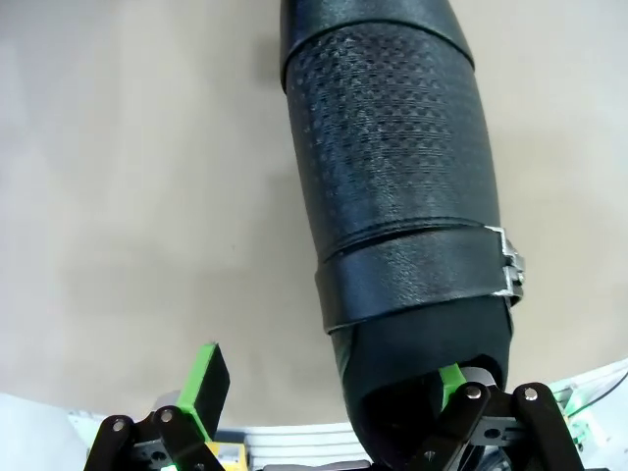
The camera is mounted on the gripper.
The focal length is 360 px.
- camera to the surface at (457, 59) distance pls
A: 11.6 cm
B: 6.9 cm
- A
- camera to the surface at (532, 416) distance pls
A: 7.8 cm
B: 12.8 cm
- A
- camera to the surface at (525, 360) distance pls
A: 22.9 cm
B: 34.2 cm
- A
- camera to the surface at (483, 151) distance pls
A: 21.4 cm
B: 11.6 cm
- B
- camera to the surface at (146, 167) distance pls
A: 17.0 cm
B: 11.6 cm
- A
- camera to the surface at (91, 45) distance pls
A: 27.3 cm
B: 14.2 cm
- B
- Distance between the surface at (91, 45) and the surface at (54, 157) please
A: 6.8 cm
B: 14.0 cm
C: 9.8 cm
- A
